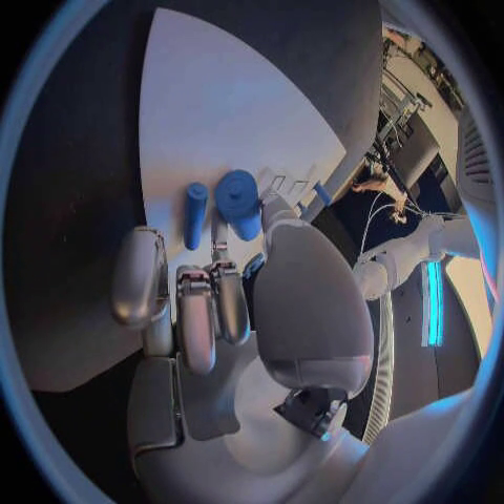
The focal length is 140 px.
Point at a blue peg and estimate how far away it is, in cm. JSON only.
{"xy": [195, 215], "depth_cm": 9.1}
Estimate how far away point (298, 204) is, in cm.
25.1
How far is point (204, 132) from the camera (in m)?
0.07
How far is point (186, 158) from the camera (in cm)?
7.3
